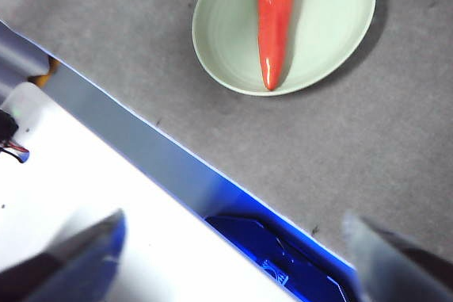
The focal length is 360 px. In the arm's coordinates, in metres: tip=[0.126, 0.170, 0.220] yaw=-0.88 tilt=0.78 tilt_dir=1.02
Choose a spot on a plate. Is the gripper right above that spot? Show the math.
Plate: at (334, 3)
Going straight down, the gripper lands at: (305, 260)
Offset right in the picture: about 0.047 m
Offset up in the picture: about 0.261 m
Picture right, in the arm's axes = (cos(yaw), sin(yaw)) = (cos(-0.88), sin(-0.88)) = (0.637, -0.771)
Picture up, in the arm's axes = (-sin(yaw), cos(yaw)) = (0.771, 0.637)
Move = offset right * picture right + offset up * picture up = 0.047 * (0.637, -0.771) + 0.261 * (0.771, 0.637) = (0.231, 0.130) m
Target = tip + move = (0.126, 0.170) + (0.231, 0.130) = (0.357, 0.300) m
Length of the move = sqrt(0.231^2 + 0.130^2) = 0.265 m
Lined up (within 0.02 m)? 0.265 >= 0.02, so no
